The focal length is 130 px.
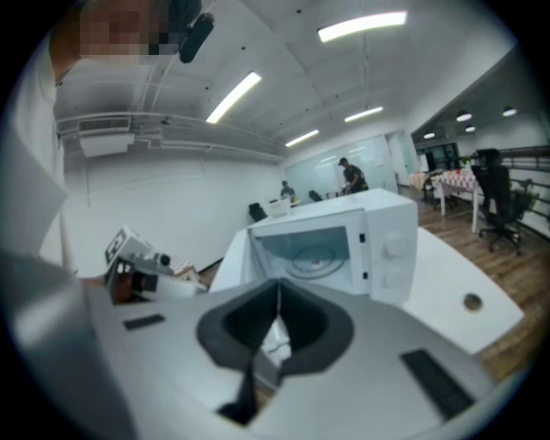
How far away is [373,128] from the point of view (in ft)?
11.636

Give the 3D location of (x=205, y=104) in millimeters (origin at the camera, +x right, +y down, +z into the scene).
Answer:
(-1659, -2566, 2175)

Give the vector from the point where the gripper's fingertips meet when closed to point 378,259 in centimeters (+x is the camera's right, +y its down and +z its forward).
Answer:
(20.8, 3.3, 10.8)

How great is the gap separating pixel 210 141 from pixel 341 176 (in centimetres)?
467.9

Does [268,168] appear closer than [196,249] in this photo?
No

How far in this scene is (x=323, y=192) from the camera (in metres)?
5.220

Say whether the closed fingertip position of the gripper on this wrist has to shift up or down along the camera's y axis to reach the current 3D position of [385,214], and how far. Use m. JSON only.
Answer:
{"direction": "up", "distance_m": 0.056}

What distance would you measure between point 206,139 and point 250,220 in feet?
8.636

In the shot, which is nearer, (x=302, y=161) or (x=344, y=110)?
(x=344, y=110)

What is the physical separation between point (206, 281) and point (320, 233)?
253.8 cm

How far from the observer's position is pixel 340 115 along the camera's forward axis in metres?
4.013

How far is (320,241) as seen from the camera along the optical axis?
563 millimetres

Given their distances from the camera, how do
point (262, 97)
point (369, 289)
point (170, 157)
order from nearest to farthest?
point (369, 289) < point (170, 157) < point (262, 97)

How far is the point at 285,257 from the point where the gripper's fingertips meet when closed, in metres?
0.477

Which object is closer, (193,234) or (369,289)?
(369,289)

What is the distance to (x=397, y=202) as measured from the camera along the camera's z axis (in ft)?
0.635

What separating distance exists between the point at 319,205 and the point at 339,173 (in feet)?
16.787

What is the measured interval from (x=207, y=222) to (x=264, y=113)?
11.942 feet

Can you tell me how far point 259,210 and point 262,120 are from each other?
10.290ft

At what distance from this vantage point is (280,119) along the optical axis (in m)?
4.057

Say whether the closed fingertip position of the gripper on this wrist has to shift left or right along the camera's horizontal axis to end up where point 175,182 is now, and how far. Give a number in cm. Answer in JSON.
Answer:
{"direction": "left", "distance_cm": 228.6}

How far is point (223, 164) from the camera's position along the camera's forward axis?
3502 millimetres

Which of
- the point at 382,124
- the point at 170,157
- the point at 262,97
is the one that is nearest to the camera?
the point at 170,157

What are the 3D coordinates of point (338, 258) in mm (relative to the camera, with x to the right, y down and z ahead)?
(224, 157, 446)

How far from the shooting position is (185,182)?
101.87 inches

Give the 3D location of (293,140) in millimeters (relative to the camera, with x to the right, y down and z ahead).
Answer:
(540, -2693, 4195)

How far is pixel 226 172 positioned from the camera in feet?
11.704
